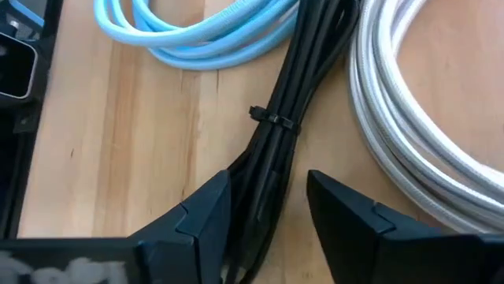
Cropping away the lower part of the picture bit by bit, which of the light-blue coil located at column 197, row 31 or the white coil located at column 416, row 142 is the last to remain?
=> The light-blue coil.
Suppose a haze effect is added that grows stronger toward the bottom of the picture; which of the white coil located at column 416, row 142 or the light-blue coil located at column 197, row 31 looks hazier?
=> The white coil.
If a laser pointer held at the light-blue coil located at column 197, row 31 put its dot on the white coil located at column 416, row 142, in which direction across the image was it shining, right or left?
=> Right.
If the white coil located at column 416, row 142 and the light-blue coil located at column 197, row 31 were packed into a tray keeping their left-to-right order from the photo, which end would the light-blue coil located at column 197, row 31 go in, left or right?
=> Left.
